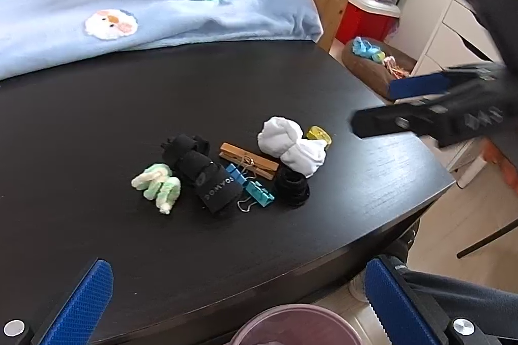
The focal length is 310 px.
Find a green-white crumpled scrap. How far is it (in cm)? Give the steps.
Position in the image: (159, 187)
Edges: (144, 170), (176, 201)
Apparent size = sqrt((176 - 144)**2 + (201 - 170)**2) = 45 px
Physical size ~ 3.9 cm
Depth = focal length * physical size / apparent size = 310 * 3.9 / 45 = 26.9 cm
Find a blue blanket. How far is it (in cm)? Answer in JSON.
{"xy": [31, 3], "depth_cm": 48.4}
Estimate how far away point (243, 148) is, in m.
0.34
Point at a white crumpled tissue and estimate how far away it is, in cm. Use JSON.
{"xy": [291, 147], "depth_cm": 31.3}
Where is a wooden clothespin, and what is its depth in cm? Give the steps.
Position in the image: (247, 160)
Edges: (219, 150), (276, 172)
Apparent size = sqrt((276 - 219)**2 + (172 - 150)**2) = 61 px
Physical size ~ 6.3 cm
Depth = focal length * physical size / apparent size = 310 * 6.3 / 61 = 32.0 cm
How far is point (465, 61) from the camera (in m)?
0.81
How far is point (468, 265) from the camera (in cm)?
76.0
